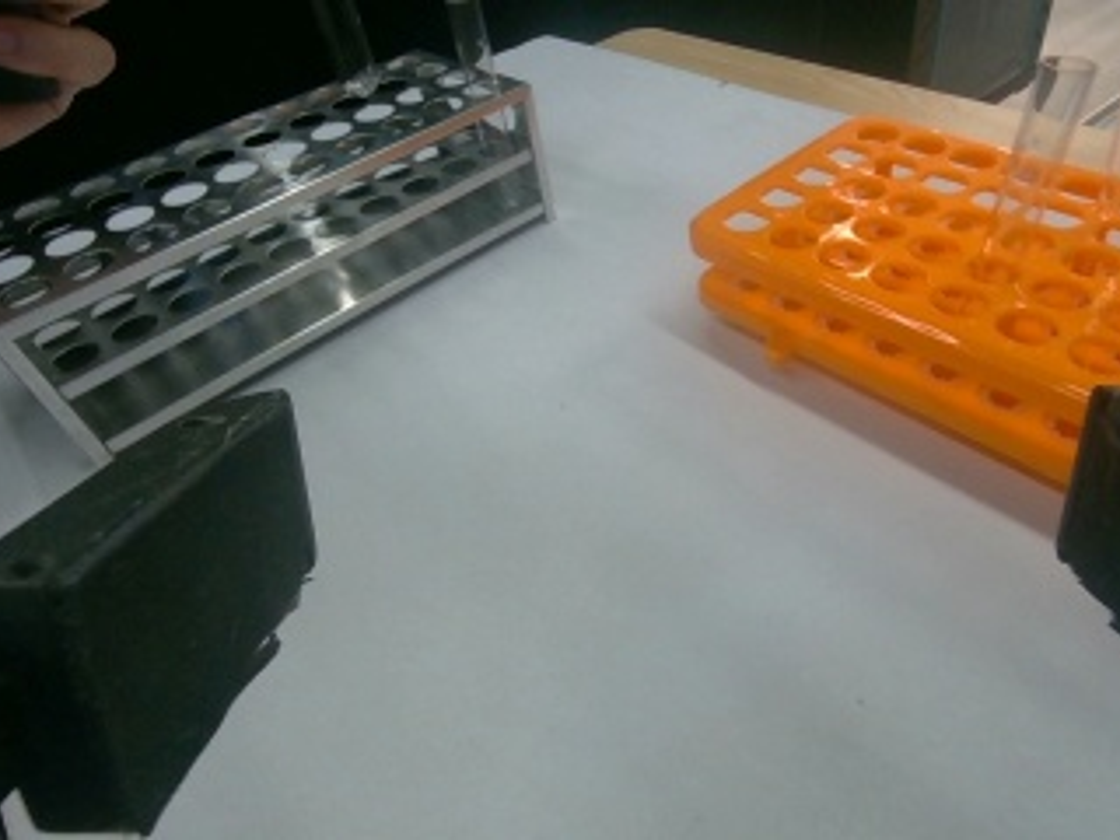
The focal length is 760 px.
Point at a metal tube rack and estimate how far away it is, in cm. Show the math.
Pixel: (159, 306)
Edge pixels: (2, 359), (533, 123)
Apparent size = √((533 - 2)² + (359 - 123)²) = 581 px
True size ≈ 24.2 cm
Depth = focal length · true size / apparent size = 760 · 24.2 / 581 = 31.7 cm
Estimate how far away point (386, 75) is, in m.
0.393
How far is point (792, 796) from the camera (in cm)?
19.0
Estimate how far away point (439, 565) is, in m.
0.255
